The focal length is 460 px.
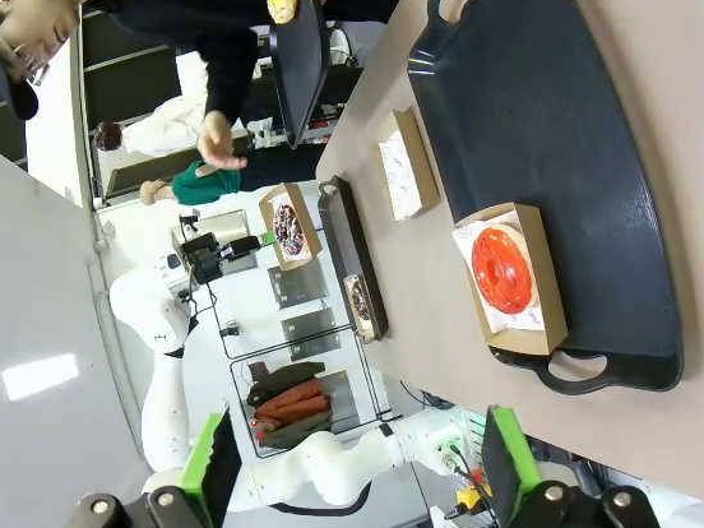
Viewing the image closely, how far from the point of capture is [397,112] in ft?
2.06

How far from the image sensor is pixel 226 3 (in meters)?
0.70

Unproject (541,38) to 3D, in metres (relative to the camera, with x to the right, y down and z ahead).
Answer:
(0.160, -0.193, 0.340)

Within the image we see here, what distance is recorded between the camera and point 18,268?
8.262 feet

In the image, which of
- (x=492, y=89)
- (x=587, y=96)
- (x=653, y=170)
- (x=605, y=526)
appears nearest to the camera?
(x=605, y=526)

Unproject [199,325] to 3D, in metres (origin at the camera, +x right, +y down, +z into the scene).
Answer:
(-1.489, 0.593, 4.326)

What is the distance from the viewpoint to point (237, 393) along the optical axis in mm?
4285

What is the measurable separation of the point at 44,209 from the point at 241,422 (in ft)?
8.81

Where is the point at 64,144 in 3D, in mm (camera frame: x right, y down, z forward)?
(-2764, -1191, 3775)

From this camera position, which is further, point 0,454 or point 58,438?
point 58,438

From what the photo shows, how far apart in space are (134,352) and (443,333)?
419.3 centimetres

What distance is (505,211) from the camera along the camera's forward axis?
428 mm

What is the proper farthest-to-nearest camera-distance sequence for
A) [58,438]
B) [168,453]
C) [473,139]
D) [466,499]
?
[58,438], [466,499], [168,453], [473,139]

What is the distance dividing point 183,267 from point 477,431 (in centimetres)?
74.6

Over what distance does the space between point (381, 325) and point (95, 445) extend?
3.03 metres

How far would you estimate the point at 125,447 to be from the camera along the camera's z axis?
3.52m

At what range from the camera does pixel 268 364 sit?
441.6cm

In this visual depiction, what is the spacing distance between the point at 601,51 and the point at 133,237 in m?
4.66

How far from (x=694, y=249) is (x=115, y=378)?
14.665 feet

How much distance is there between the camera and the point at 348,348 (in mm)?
4592

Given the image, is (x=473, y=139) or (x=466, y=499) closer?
(x=473, y=139)

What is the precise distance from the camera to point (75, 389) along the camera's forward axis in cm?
293.1

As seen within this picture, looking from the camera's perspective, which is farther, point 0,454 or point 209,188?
point 209,188
